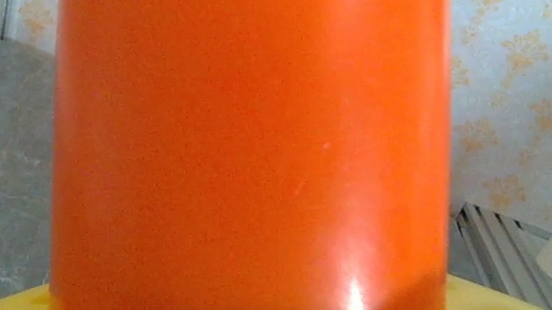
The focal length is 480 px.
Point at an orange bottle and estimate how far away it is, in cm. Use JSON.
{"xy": [247, 134], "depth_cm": 5.1}
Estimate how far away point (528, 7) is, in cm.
58.1
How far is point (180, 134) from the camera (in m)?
0.051
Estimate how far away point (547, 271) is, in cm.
55.2
